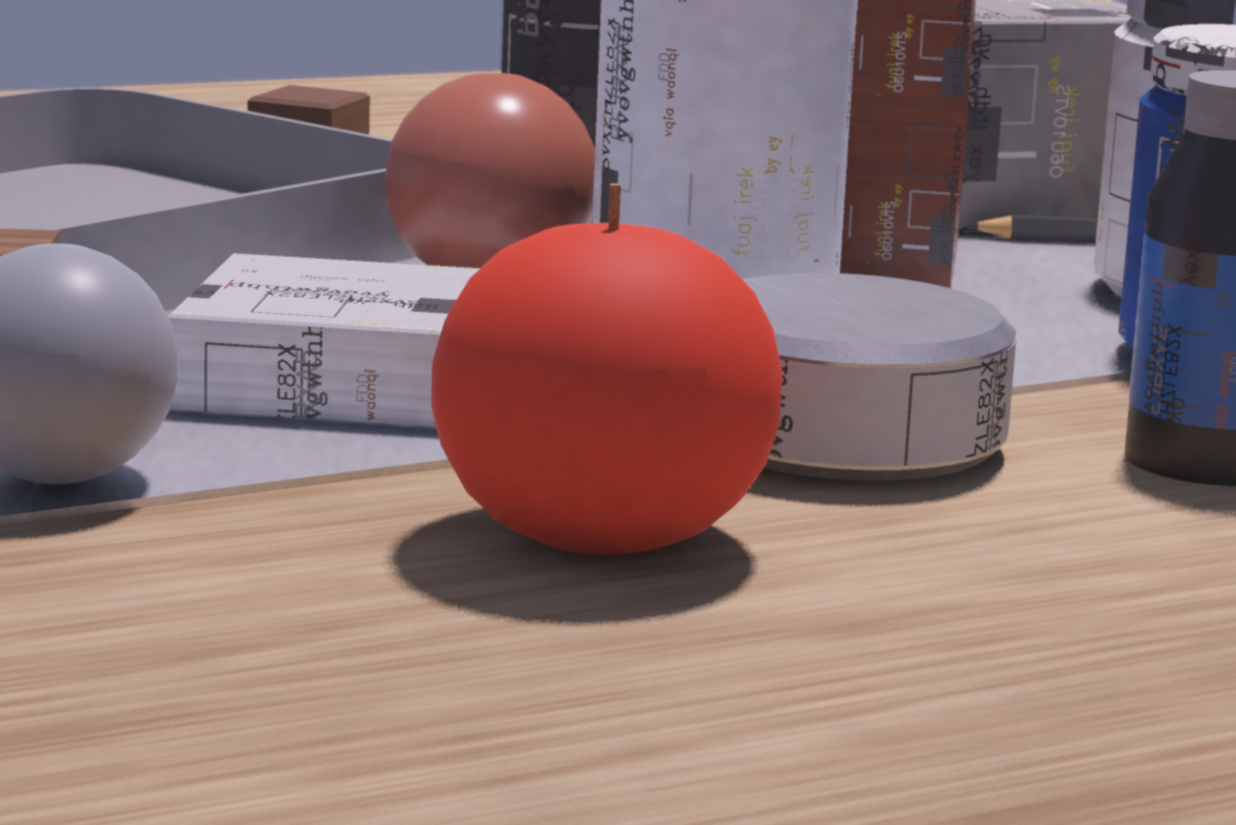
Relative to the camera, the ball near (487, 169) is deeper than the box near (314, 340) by 12.0 centimeters.
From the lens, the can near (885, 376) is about 69.6 centimeters away.
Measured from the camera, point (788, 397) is 70.1 centimeters away.
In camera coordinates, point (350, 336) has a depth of 73.0 centimeters.
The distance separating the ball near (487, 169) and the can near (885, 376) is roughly 19.8 centimeters.
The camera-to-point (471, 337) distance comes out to 62.4 centimeters.
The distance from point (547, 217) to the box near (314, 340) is 14.6 centimeters.
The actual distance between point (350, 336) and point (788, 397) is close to 11.6 centimeters.
